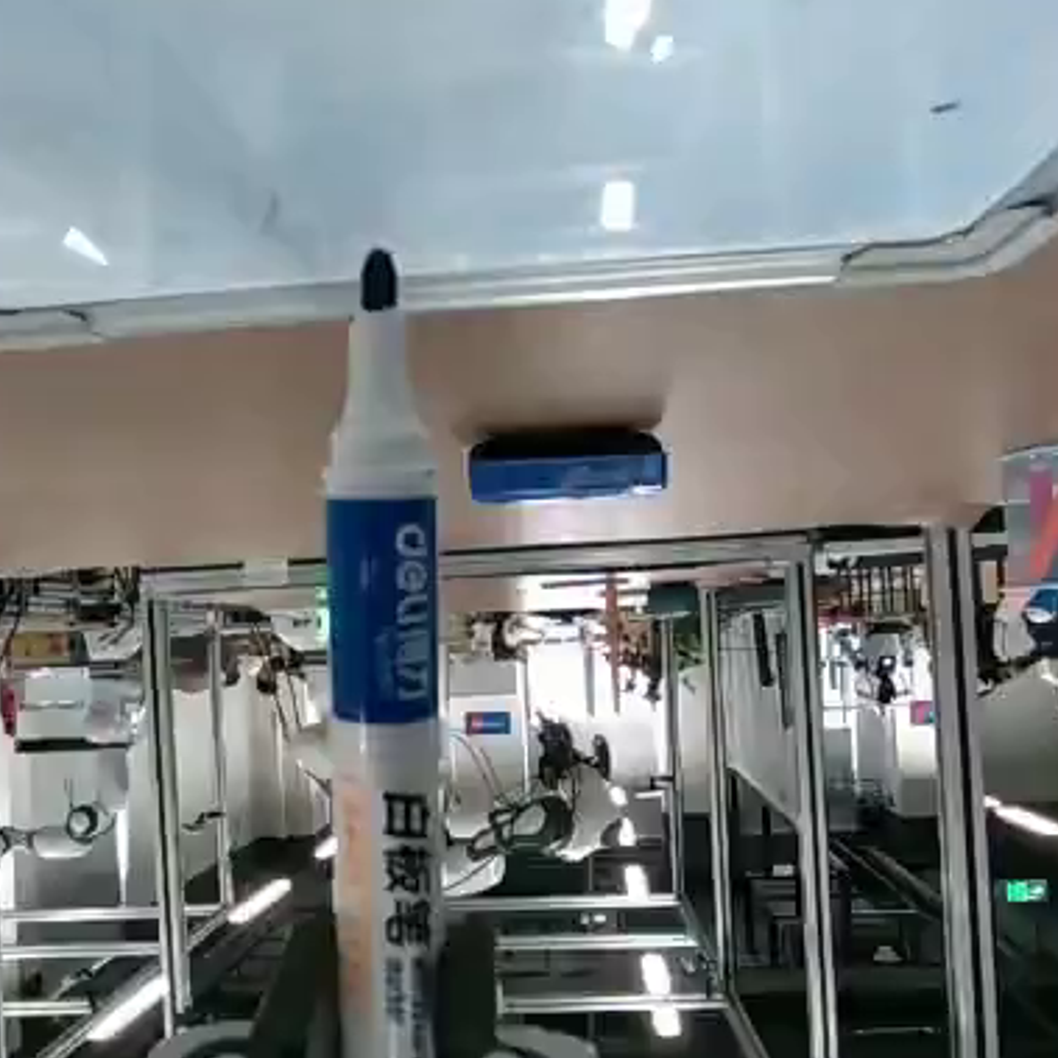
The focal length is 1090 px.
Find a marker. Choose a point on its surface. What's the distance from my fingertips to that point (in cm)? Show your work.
Where the fingertips would meet: at (396, 978), depth ≈ 15.6 cm
Marker: at (386, 783), depth ≈ 13.1 cm
Ahead = object depth − fingertip depth = 13.1 − 15.6 = -2.5 cm
Right of the fingertips ≈ 0.0 cm
Down from the fingertips ≈ -3.2 cm
Straight-line distance = √(ahead² + right² + down²) = √((-2.5)² + 0.0² + (-3.2)²) = 4.1 cm
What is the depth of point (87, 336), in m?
0.313
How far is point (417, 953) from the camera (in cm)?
13.7
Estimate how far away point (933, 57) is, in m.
0.190
